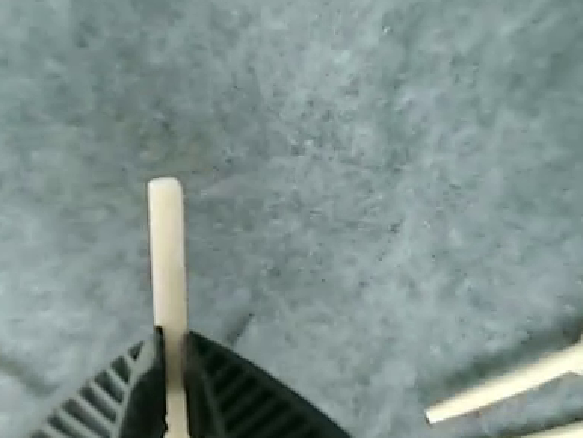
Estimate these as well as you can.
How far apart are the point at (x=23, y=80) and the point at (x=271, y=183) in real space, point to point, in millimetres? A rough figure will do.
64 millimeters
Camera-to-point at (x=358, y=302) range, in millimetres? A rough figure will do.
169 millimeters
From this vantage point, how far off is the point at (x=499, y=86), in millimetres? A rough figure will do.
161 millimeters
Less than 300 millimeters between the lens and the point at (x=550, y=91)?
yes
